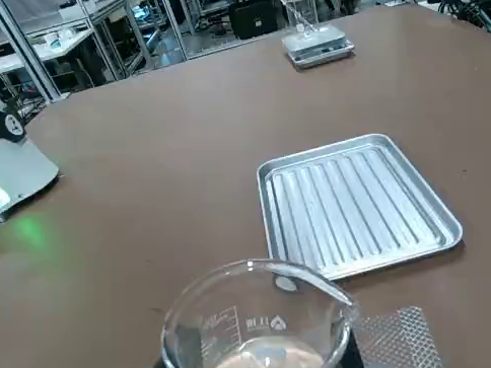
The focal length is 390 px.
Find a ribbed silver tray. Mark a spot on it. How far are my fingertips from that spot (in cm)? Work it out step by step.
Where the fingertips would meet: at (267, 341), depth ≈ 15.6 cm
Ribbed silver tray: at (350, 209), depth ≈ 46.8 cm
Ahead = object depth − fingertip depth = 46.8 − 15.6 = 31.2 cm
Right of the fingertips ≈ 8.1 cm
Down from the fingertips ≈ -4.8 cm
Total distance = √(ahead² + right² + down²) = √(31.2² + 8.1² + (-4.8)²) = 32.6 cm
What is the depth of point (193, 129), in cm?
79.1
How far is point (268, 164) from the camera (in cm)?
58.0
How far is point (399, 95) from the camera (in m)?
0.706
